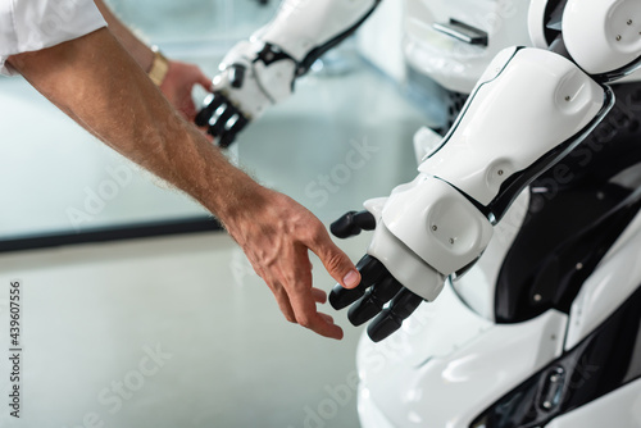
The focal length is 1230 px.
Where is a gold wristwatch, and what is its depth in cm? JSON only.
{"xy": [158, 67], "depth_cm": 159.6}
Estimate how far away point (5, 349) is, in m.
1.806
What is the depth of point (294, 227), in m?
1.190
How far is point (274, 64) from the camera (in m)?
1.560
